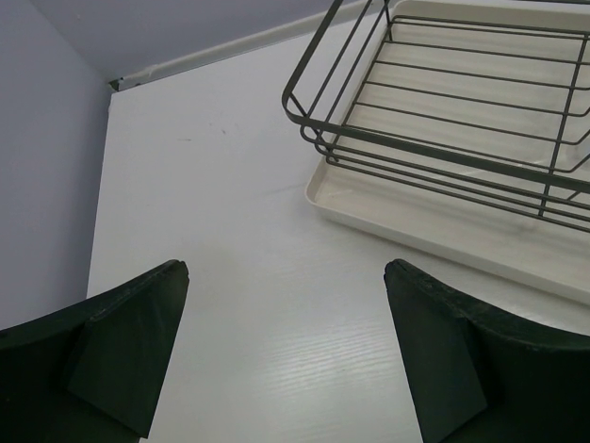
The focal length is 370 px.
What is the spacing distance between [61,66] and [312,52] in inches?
15.74

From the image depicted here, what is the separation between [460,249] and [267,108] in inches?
11.67

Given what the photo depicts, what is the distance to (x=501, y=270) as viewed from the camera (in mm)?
305

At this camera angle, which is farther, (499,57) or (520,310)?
(499,57)

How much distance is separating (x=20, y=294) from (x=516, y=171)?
1.530ft

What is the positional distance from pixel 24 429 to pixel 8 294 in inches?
15.37

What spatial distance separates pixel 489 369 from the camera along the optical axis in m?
0.068

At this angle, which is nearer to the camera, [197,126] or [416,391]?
[416,391]

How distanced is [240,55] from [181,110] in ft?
0.391

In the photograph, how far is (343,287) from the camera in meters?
0.355

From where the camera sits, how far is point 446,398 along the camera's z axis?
0.089 metres

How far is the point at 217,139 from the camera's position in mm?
476

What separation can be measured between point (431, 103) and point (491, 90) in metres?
0.060

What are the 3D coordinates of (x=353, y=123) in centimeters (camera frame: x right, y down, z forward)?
(6.2, -10.3, 39.0)

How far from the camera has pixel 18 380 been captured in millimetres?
62

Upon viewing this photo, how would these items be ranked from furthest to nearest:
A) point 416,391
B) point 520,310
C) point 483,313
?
point 520,310 > point 416,391 > point 483,313

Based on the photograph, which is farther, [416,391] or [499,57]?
[499,57]

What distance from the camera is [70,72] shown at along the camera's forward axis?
0.527m

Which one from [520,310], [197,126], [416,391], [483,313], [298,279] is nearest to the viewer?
[483,313]

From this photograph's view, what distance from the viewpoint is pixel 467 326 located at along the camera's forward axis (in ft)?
0.257

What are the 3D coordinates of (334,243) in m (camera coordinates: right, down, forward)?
(0.040, 0.023, 0.376)

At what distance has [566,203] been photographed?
0.296m

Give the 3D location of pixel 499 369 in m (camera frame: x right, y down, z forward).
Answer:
(0.037, 0.027, 0.065)
